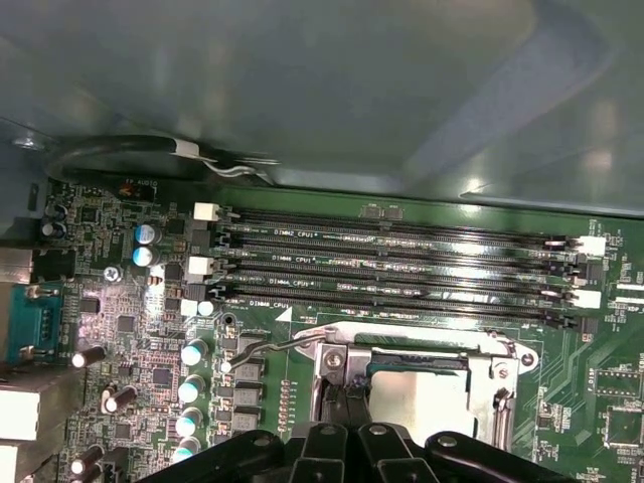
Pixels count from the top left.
What's the range from the camera to the spot at (417, 314) (meters)? Roughly is fine. 0.17m.
Depth to the spot at (87, 391), please. In meters, please. Roughly is fine. 0.17m.
distance the spot at (558, 426) and the spot at (87, 391)
In meters, please. Roughly is fine. 0.20m.
The spot at (624, 334) to the spot at (221, 179), how far (meters)? Roughly is fine. 0.18m.
Along the viewing direction, how far away is the spot at (558, 426) (meters)? Roughly is fine. 0.17m.
